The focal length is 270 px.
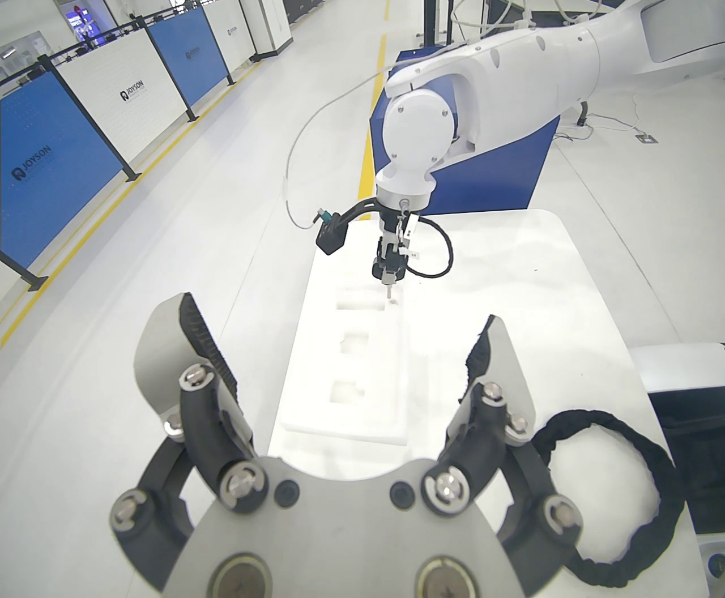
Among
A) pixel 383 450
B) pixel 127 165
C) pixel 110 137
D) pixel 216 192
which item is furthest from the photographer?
pixel 127 165

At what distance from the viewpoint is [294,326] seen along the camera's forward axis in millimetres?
1325

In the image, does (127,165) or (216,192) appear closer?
(216,192)

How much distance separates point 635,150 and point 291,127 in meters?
2.94

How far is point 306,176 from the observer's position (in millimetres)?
2157

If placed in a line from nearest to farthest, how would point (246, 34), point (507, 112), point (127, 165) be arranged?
1. point (507, 112)
2. point (127, 165)
3. point (246, 34)

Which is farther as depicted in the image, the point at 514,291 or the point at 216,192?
the point at 216,192

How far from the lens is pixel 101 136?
98.51 inches

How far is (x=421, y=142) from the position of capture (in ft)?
0.94

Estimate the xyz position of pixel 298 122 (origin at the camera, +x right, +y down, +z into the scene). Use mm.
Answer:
(-525, -1958, 2862)

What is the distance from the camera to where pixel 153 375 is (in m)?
0.09

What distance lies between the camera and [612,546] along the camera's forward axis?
29.0 cm

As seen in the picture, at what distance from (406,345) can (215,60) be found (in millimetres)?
5654

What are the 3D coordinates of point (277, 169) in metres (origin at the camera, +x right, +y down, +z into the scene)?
(-0.604, -1.167, 2.323)

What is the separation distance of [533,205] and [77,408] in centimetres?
270.0

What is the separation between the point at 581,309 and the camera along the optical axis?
48.7 cm

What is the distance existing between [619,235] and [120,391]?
8.697 feet

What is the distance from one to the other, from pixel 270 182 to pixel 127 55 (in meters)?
2.48

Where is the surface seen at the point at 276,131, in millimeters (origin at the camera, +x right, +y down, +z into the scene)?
(-747, -1835, 2824)

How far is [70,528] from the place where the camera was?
3.029 ft

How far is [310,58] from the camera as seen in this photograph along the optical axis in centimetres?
440.7

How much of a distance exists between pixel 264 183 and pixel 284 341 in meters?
1.54

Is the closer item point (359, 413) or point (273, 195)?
point (359, 413)
